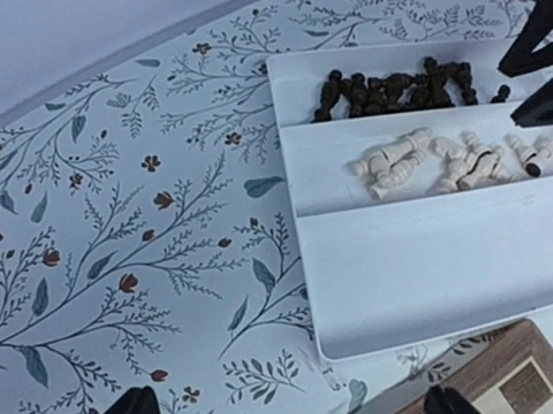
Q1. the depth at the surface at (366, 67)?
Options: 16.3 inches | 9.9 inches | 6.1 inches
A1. 16.3 inches

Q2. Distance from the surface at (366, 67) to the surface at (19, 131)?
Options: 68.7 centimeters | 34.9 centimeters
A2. 34.9 centimeters

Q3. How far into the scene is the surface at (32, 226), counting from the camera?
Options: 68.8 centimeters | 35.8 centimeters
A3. 35.8 centimeters

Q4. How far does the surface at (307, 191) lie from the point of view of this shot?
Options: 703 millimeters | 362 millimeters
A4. 362 millimeters

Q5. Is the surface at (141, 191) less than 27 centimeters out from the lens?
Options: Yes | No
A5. No

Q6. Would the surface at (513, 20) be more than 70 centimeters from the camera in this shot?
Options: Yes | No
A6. No

